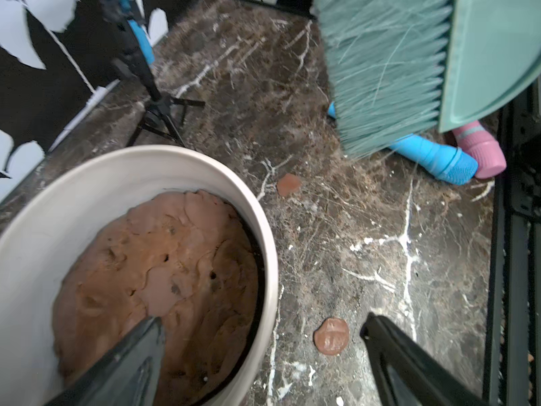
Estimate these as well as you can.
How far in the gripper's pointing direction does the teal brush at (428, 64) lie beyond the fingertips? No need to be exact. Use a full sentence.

The approach-axis offset between the TCP and the teal brush at (428, 64) is 8 cm.

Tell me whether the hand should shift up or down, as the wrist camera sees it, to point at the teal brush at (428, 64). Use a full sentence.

Pointing the TCP at the teal brush at (428, 64) means moving it in the image up.

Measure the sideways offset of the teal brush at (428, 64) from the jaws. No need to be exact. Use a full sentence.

Measured sideways from the fingers, the position of the teal brush at (428, 64) is 9 cm to the right.

